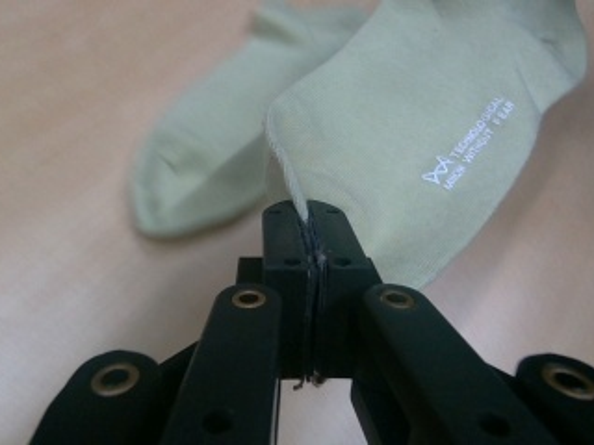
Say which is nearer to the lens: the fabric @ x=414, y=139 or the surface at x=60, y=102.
the fabric @ x=414, y=139

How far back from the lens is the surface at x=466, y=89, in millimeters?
about 140 millimeters

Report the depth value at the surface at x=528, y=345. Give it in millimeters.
about 191 millimeters

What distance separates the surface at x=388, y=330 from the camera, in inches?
about 2.6 inches

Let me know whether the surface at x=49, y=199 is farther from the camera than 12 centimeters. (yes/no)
yes

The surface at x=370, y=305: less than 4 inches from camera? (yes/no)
yes

